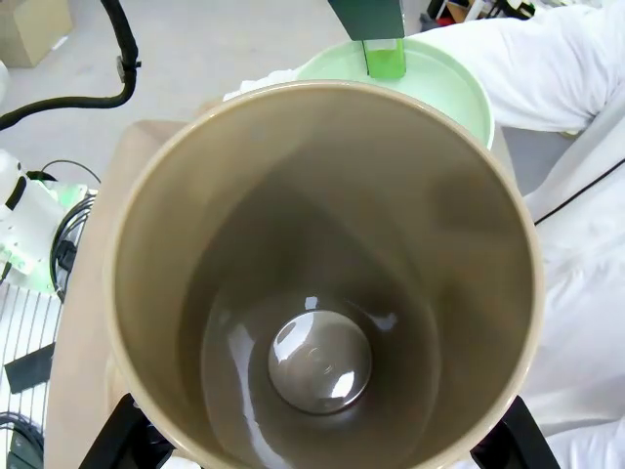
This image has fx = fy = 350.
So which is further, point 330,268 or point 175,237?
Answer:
point 330,268
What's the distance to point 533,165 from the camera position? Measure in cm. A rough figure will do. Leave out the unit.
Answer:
199
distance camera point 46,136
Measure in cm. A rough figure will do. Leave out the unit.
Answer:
147
